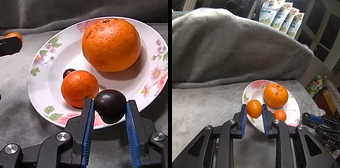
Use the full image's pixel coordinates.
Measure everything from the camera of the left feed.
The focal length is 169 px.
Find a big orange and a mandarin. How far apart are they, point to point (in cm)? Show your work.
Big orange: pixel (111, 45), depth ≈ 17.9 cm
Mandarin: pixel (79, 88), depth ≈ 16.7 cm
Difference in the image plane ≈ 5.5 cm
Depth difference = 17.9 − 16.7 = 1.2 cm
Distance = √(difference in the image plane² + depth difference²) = √(5.5² + 1.2²) = 5.6 cm
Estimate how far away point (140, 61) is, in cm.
21.1
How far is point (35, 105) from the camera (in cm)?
16.8
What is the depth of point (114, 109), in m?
0.111
